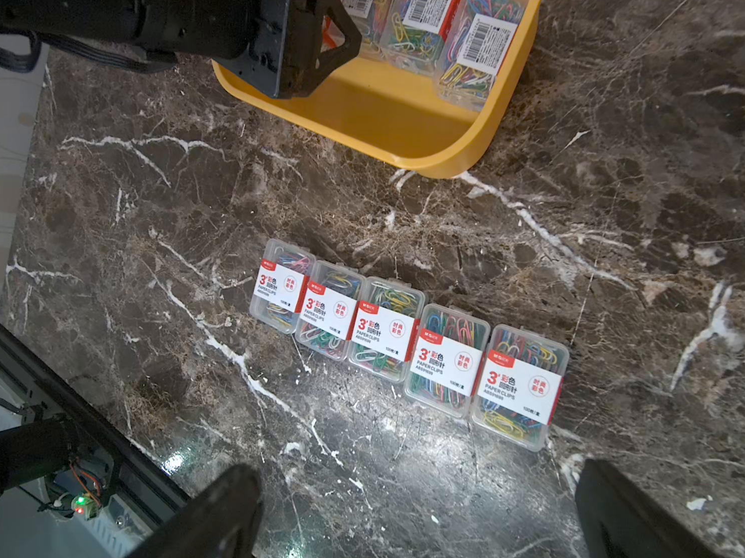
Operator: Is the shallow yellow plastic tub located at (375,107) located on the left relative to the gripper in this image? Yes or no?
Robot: Yes.
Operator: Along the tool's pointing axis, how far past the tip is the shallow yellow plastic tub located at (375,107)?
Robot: About 26.0 cm.
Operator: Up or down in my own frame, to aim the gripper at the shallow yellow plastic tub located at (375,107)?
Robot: Up.
